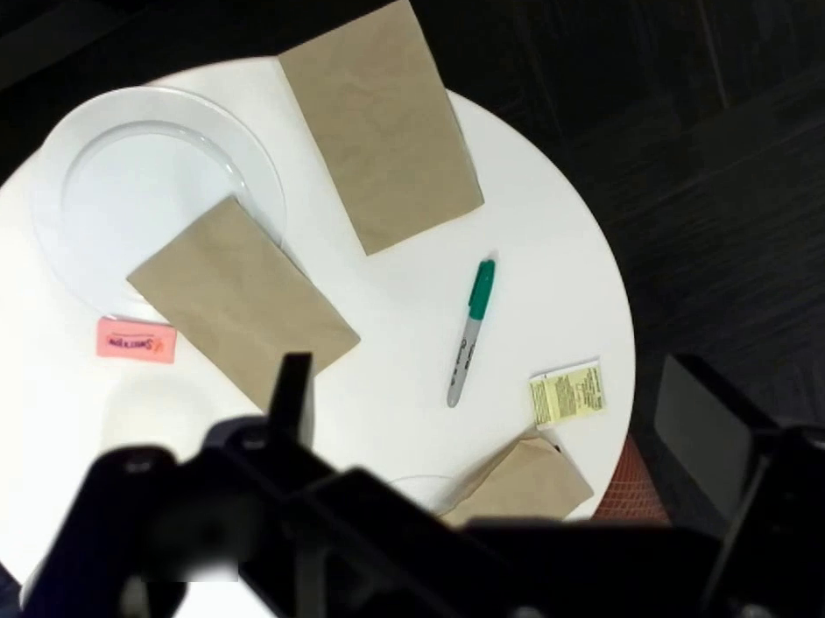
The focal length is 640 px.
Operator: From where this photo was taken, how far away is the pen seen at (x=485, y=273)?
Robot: 52.8 cm
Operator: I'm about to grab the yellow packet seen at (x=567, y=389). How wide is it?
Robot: 6.5 cm
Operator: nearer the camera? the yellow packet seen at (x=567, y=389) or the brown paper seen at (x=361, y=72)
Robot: the brown paper
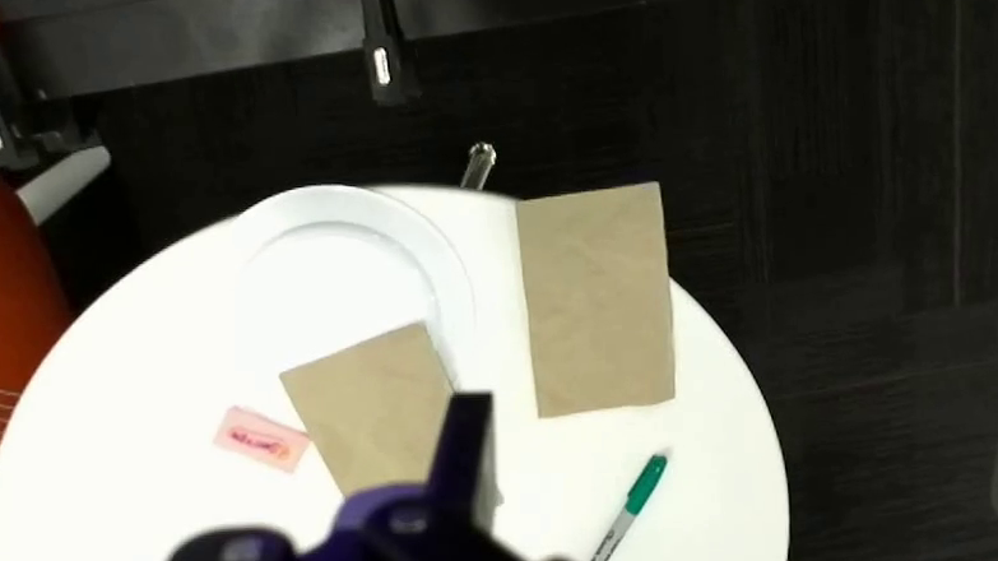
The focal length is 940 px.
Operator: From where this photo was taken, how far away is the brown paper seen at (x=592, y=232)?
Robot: 65.3 cm
